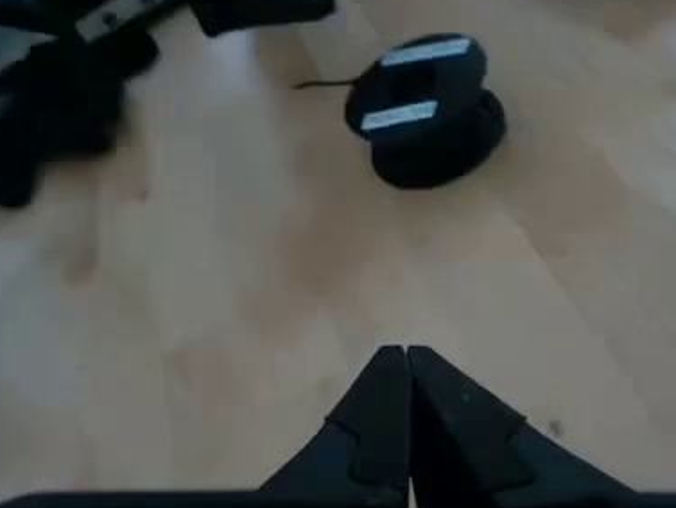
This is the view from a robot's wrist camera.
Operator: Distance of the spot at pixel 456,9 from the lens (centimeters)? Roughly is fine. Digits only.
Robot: 34
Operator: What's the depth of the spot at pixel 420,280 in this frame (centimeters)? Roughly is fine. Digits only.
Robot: 24
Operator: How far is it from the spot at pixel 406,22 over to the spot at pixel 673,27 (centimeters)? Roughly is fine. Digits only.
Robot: 15
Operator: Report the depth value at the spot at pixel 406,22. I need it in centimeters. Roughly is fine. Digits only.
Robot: 36
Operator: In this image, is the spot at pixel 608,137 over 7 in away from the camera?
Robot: yes
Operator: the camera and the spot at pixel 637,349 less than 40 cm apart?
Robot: yes
